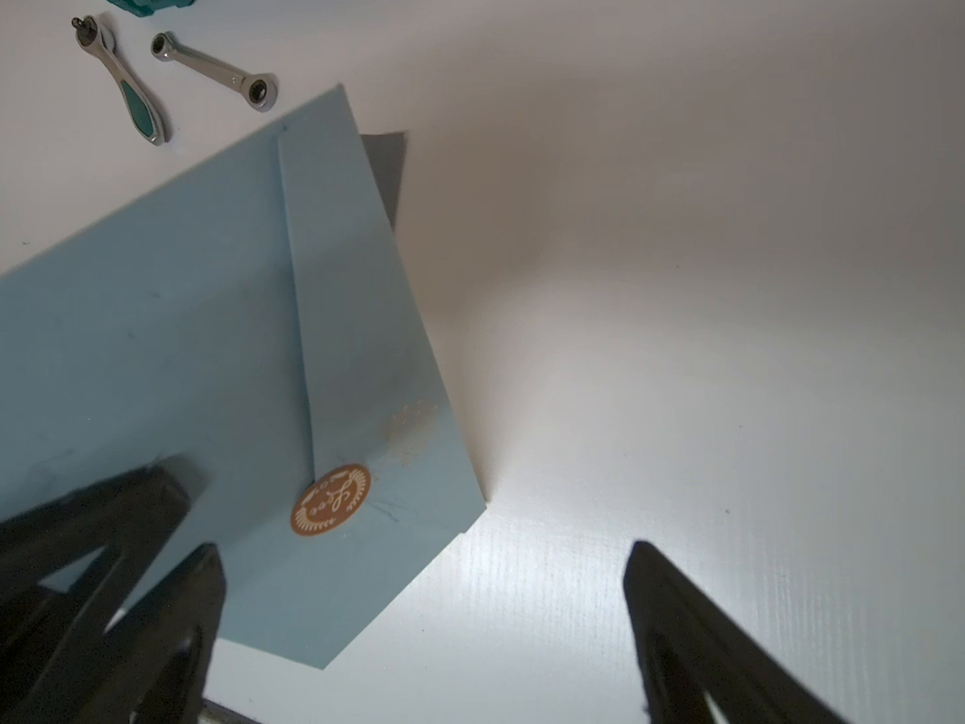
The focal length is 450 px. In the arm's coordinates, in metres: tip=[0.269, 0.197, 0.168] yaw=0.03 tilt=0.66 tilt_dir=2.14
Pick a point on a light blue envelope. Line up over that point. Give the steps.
Light blue envelope: pixel (211, 333)
Where the gripper would land: (528, 445)
Gap right in the picture ≈ -0.047 m
Gap up in the picture ≈ 0.048 m
Picture right, in the arm's axes = (cos(yaw), sin(yaw)) = (cos(0.03), sin(0.03)) = (1.000, 0.030)
Picture up, in the arm's axes = (-sin(yaw), cos(yaw)) = (-0.030, 1.000)
Move = gap right × picture right + gap up × picture up = -0.047 × (1.000, 0.030) + 0.048 × (-0.030, 1.000) = (-0.048, 0.047) m
New position = tip + move = (0.269, 0.197) + (-0.048, 0.047) = (0.221, 0.244) m
Length of the move = √((-0.048)² + 0.047²) = 0.067 m
Lined up to begin with (within 0.02 m)? 0.067 ≥ 0.02, so no
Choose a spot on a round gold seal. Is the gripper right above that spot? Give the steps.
Round gold seal: pixel (335, 496)
Where the gripper would land: (528, 445)
Gap right in the picture ≈ -0.053 m
Gap up in the picture ≈ -0.003 m
Picture right, in the arm's axes = (cos(yaw), sin(yaw)) = (cos(0.03), sin(0.03)) = (1.000, 0.030)
Picture up, in the arm's axes = (-sin(yaw), cos(yaw)) = (-0.030, 1.000)
Move = gap right × picture right + gap up × picture up = -0.053 × (1.000, 0.030) + (-0.003) × (-0.030, 1.000) = (-0.053, -0.005) m
New position = tip + move = (0.269, 0.197) + (-0.053, -0.005) = (0.216, 0.192) m
Length of the move = √((-0.053)² + (-0.005)²) = 0.053 m
Lined up (within 0.02 m)? 0.053 ≥ 0.02, so no
